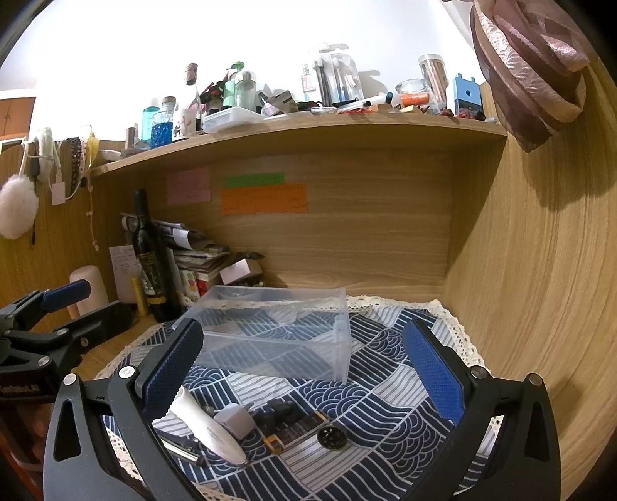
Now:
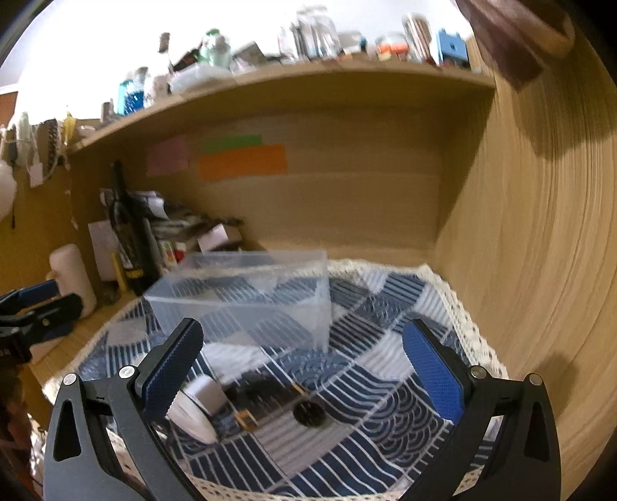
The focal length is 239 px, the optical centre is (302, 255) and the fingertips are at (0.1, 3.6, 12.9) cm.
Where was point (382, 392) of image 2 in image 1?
[396, 418]
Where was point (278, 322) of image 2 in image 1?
[299, 355]
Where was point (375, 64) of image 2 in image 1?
[399, 116]
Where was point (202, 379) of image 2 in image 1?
[232, 407]
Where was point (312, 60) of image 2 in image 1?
[337, 106]
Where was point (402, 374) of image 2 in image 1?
[414, 402]
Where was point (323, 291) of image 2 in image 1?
[341, 326]
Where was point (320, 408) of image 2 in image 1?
[341, 433]
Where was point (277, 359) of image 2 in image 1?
[300, 389]
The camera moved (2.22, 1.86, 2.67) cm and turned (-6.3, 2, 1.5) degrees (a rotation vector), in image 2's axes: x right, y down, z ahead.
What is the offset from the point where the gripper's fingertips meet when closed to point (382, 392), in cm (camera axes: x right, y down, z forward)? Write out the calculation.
In image 1: (396, 418)
Lens distortion: too large to triangulate
Depth by eye ≈ 20.6 cm
Right of the camera ≈ 8.2 cm
Down from the camera ≈ 14.2 cm
Offset = (right, down, depth) − fingertips = (8.2, 14.2, 20.6) − (0.1, 3.6, 12.9) = (8.1, 10.6, 7.7) cm
Between the fingers? no
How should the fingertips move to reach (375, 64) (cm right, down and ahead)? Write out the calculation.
In image 1: (399, 116)
Lens distortion: too large to triangulate
Depth by eye ≈ 18.6 cm
Right of the camera ≈ 7.8 cm
Down from the camera ≈ -20.6 cm
Offset = (right, down, depth) − fingertips = (7.8, -20.6, 18.6) − (0.1, 3.6, 12.9) = (7.7, -24.2, 5.7) cm
Between the fingers? no
